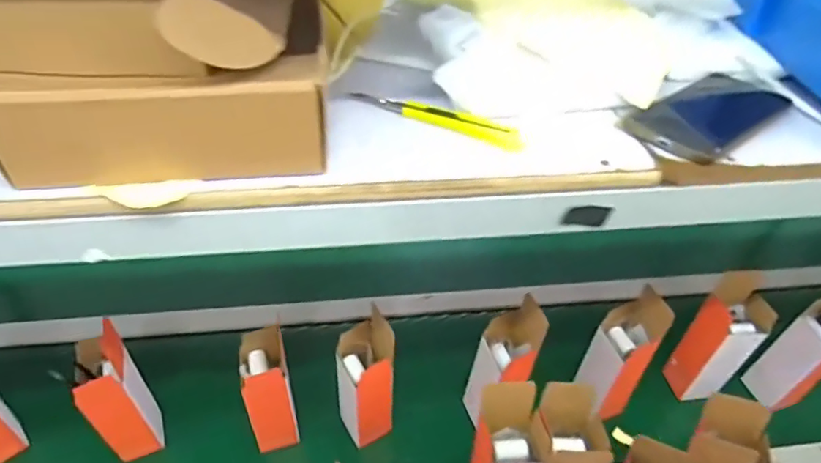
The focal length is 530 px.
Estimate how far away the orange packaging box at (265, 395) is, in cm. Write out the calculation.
Edge pixels: (256, 330), (276, 450)
Real size across the view ≈ 17.0 cm
Size in the image = sqrt((276 - 256)^2 + (450 - 330)^2) = 122 px
Depth = focal length * real size / size in the image = 530 * 17.0 / 122 = 73.9 cm
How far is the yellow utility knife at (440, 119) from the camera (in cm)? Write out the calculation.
Edge pixels: (349, 93), (522, 148)
Real size across the view ≈ 15.0 cm
Size in the image = sqrt((522 - 349)^2 + (148 - 93)^2) = 182 px
Depth = focal length * real size / size in the image = 530 * 15.0 / 182 = 43.7 cm
